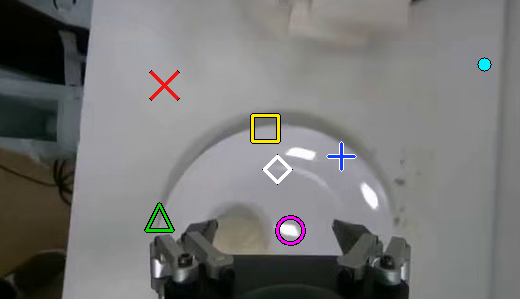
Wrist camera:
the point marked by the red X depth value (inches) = 15.4
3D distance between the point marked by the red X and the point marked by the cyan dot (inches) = 17.4
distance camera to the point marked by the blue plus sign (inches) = 15.5
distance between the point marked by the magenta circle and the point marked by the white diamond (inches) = 3.2
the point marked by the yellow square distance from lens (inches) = 15.2
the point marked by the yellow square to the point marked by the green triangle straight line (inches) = 6.8
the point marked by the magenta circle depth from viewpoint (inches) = 15.4
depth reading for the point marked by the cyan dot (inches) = 16.8
